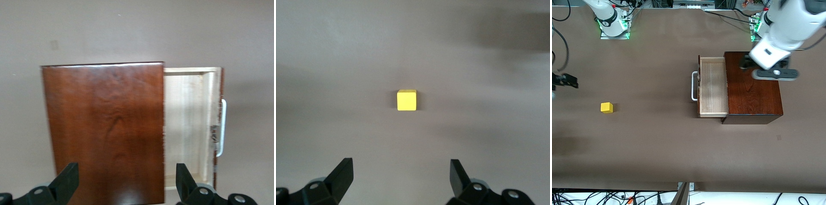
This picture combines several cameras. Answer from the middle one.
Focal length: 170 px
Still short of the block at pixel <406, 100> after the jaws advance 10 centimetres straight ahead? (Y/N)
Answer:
Y
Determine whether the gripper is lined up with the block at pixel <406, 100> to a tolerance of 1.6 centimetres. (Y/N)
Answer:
N
